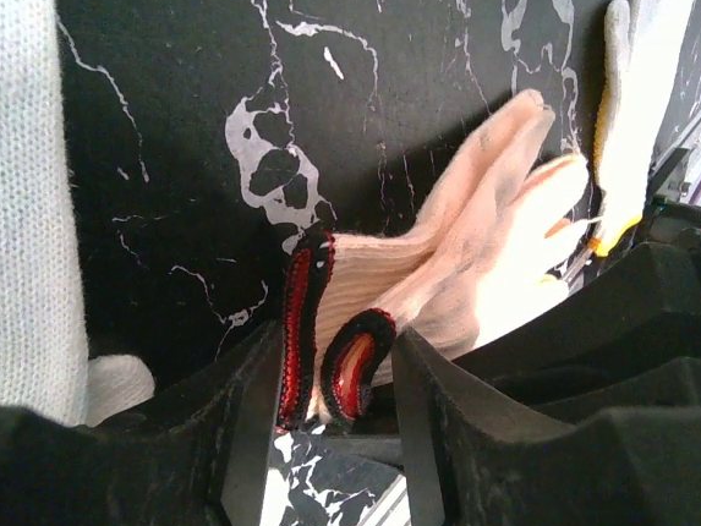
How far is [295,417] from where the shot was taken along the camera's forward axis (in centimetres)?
14.7

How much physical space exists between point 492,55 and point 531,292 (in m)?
0.133

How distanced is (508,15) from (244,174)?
0.134 meters

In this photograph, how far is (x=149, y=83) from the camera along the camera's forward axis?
0.337 ft

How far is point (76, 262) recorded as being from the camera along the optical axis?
95 mm

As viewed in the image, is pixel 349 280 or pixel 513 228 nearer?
pixel 349 280

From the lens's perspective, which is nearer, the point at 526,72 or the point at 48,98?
the point at 48,98

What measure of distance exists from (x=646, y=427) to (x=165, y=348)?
0.378ft

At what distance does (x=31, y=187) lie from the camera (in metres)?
0.087

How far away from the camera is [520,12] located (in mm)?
197

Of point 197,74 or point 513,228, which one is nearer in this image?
point 197,74

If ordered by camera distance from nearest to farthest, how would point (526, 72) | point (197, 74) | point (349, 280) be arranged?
point (197, 74) < point (349, 280) < point (526, 72)

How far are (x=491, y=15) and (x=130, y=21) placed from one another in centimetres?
13.8

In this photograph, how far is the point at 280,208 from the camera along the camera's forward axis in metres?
0.139

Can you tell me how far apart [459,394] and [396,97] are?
0.350 feet

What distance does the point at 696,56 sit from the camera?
403 mm

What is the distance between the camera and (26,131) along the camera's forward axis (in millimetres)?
84

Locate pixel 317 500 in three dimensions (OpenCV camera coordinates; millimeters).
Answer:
(-14, 100, 198)

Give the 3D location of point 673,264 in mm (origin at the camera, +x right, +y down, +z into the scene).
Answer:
(74, 0, 111)

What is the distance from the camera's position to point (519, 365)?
0.136 metres

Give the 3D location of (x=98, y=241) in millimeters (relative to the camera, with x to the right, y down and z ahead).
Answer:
(-56, -5, 104)

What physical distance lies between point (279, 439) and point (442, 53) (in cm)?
14.8

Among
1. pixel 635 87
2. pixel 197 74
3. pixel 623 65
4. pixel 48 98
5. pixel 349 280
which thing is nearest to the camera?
pixel 48 98
